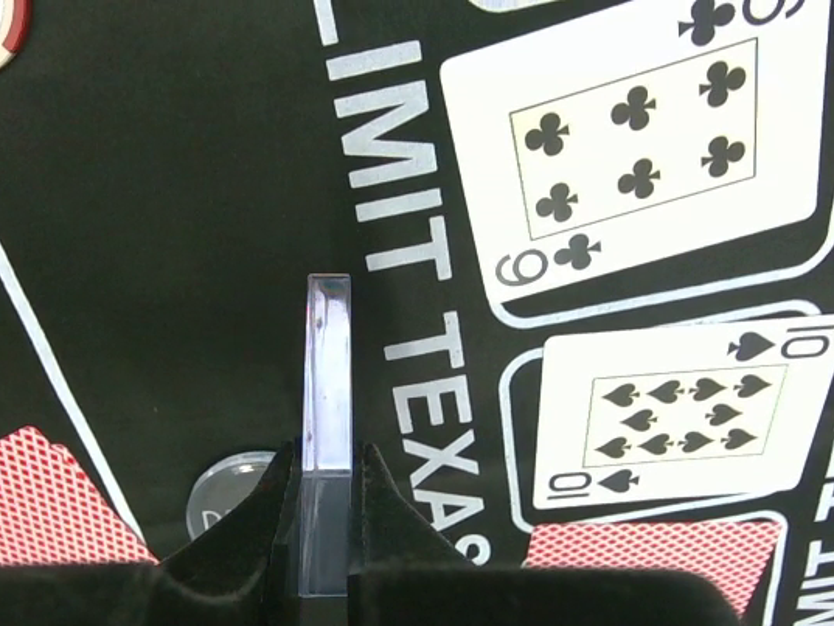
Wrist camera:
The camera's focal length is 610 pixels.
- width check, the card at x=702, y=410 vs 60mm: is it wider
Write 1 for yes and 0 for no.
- 1
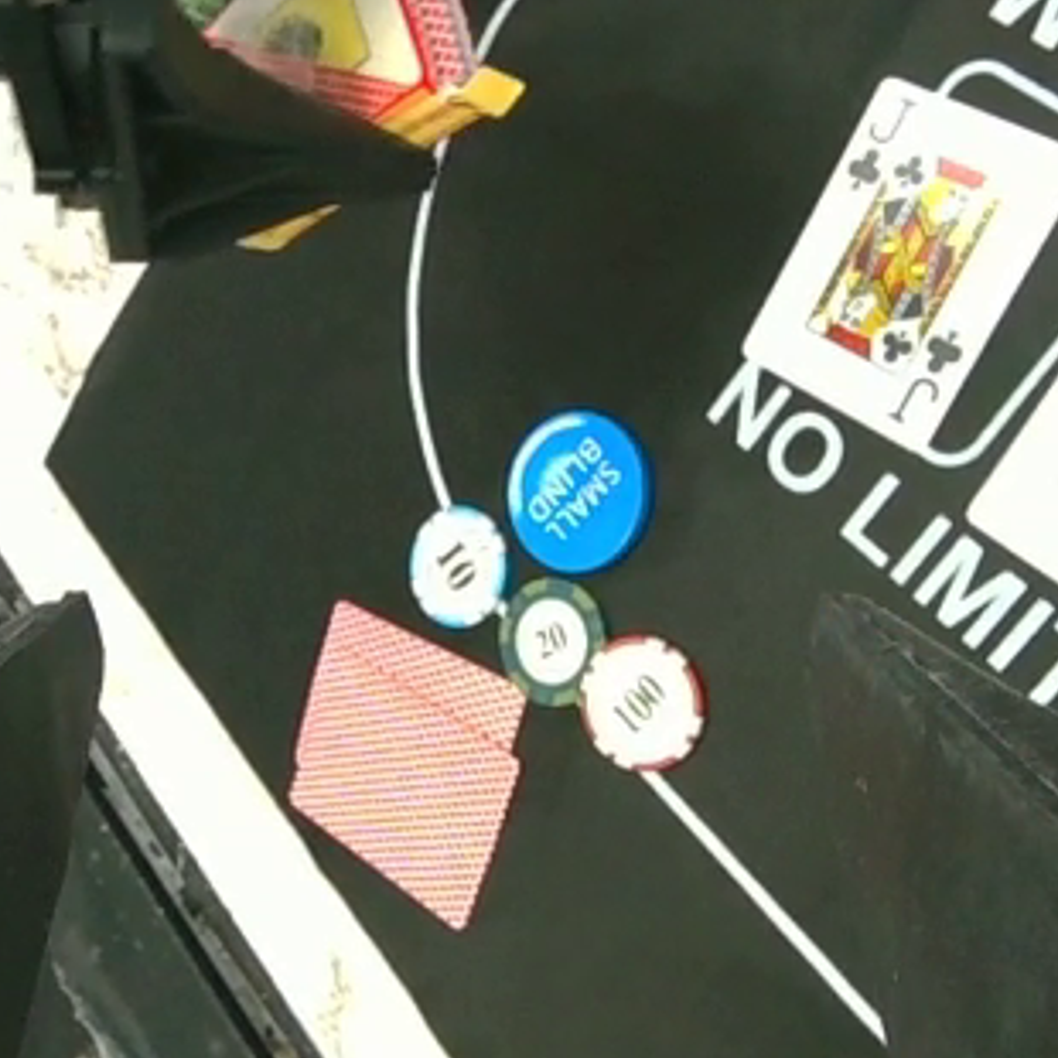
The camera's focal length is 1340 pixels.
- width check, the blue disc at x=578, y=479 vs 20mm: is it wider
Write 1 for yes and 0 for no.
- 1
